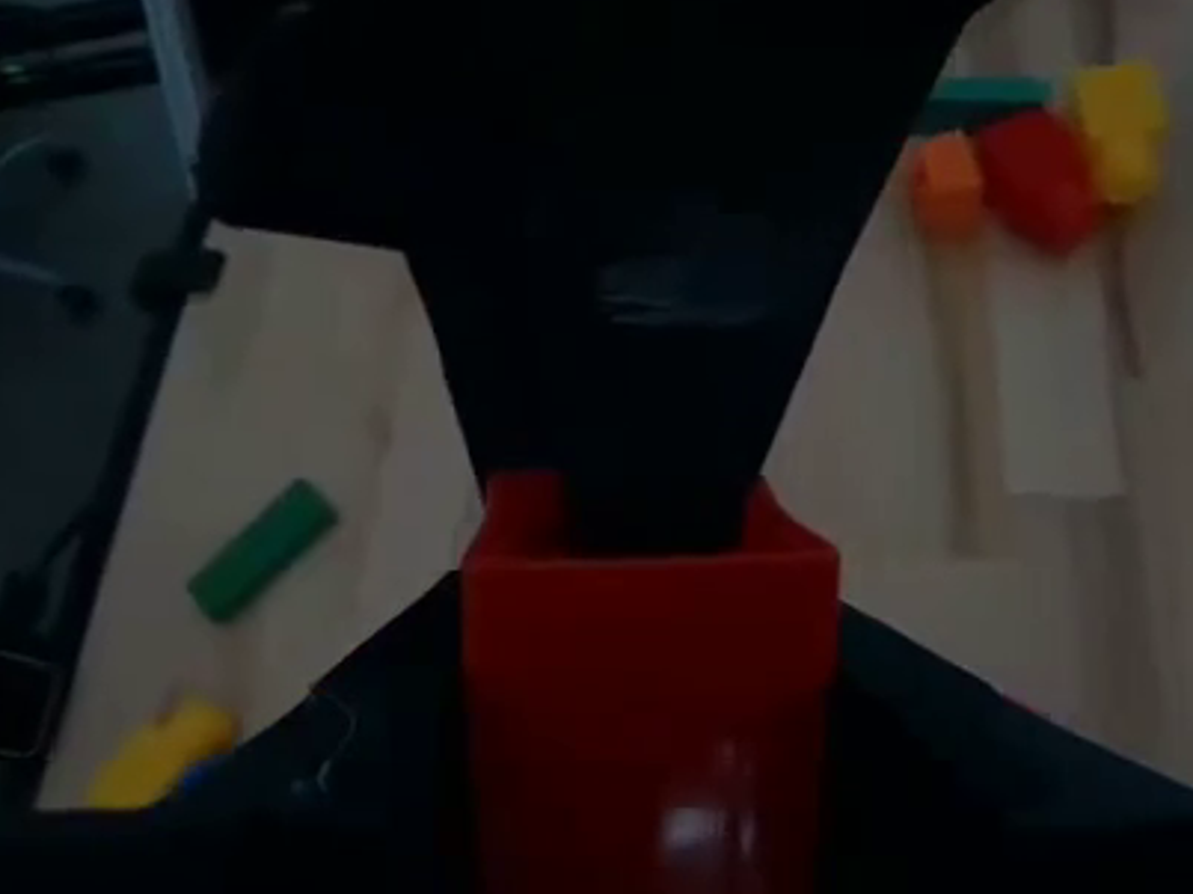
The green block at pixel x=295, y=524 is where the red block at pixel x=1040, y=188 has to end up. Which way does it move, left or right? Left
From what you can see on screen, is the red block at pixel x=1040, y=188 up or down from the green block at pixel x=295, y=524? Up
